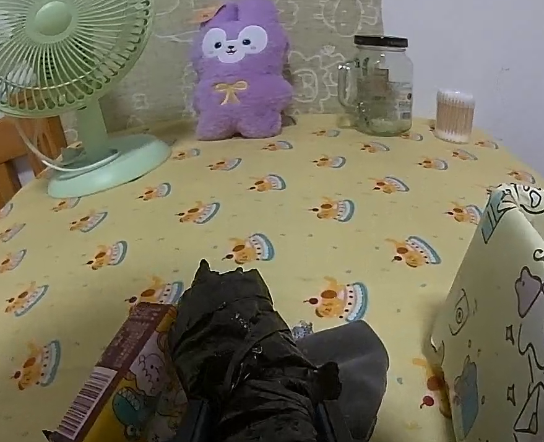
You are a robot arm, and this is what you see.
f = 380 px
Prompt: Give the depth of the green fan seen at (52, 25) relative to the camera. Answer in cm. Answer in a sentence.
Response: The depth of the green fan seen at (52, 25) is 28.5 cm.

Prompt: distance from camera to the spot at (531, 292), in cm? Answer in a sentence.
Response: The camera sees the spot at (531, 292) at a depth of 8.6 cm.

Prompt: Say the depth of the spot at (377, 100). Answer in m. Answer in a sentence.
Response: Measured from the camera, the spot at (377, 100) is 0.484 m away.

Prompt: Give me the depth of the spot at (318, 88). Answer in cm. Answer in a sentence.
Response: From the lens, the spot at (318, 88) is about 59.3 cm away.

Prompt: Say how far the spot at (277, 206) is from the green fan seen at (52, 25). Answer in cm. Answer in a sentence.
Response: Between the spot at (277, 206) and the green fan seen at (52, 25), the distance is 28.1 cm.

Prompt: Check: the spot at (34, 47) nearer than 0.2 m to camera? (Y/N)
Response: N

